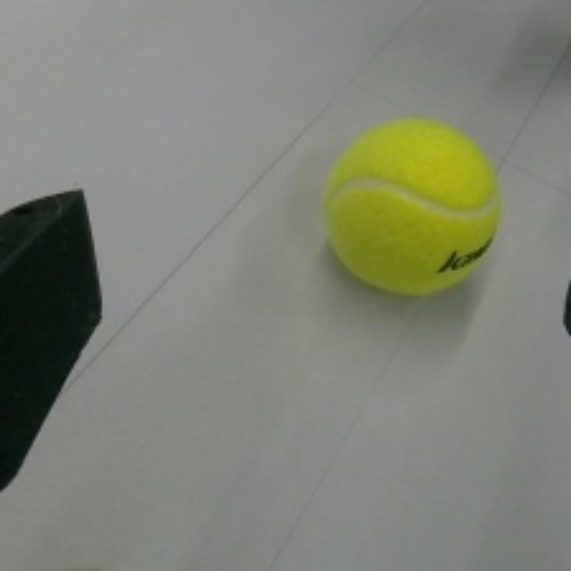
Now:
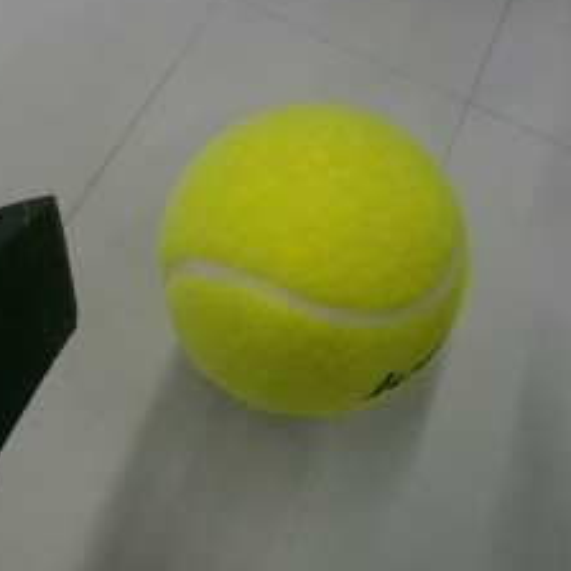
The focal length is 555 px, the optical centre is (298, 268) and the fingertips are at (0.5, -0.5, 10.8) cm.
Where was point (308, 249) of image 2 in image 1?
[421, 171]
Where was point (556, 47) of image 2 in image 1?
[565, 135]
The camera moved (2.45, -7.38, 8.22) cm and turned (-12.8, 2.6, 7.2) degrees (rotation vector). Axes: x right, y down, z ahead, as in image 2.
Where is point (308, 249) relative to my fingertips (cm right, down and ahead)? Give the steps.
Same point in image 1: (421, 171)
Lens distortion: small
Corrected for the turn = (421, 171) rotated by (12.8, -2.6, -7.2) degrees = (380, 23)
Shift in y = 23 - 249 = -226 px
Pixels from centre = 23 - 268 = -245 px
Depth = (focal length × move down - pixels from centre × move ahead) / shift = (555 × (-7.38) - (-245) × 8.22) / (-226) = (-4095.9 - (-2013.9)) / (-226) = -2082 / (-226) = 9.2 cm
Right of the camera = (x - centre x) × depth / focal length = (308 - 298) × 9.2 / 555 = 0.2 cm
Down from the camera = (y - centre y) × depth / focal length = (249 - 268) × 9.2 / 555 = -0.3 cm
Offset = (right, down, depth) - fingertips = (0.2, -0.3, 9.2) - (0.5, -0.5, 10.8) = (-0.3, 0.2, -1.6) cm
Would closing now pinch that exact spot? yes
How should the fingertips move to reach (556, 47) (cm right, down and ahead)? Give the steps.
Same point in image 1: (565, 135)
Lens distortion: small
Corrected for the turn = (565, 135) rotated by (12.8, -2.6, -7.2) degrees = (529, -36)
Shift in y = -36 - 47 = -83 px
Pixels from centre = -36 - 268 = -304 px
Depth = (focal length × move down - pixels from centre × move ahead) / shift = (555 × (-7.38) - (-304) × 8.22) / (-83) = (-4095.9 - (-2498.88)) / (-83) = -1597.02 / (-83) = 19.2 cm
Right of the camera ≈ 9.1 cm
Down from the camera ≈ -7.8 cm
Offset = (right, down, depth) - fingertips = (9.1, -7.8, 19.2) - (0.5, -0.5, 10.8) = (8.6, -7.3, 8.4) cm
Would closing now pinch that exact spot? no
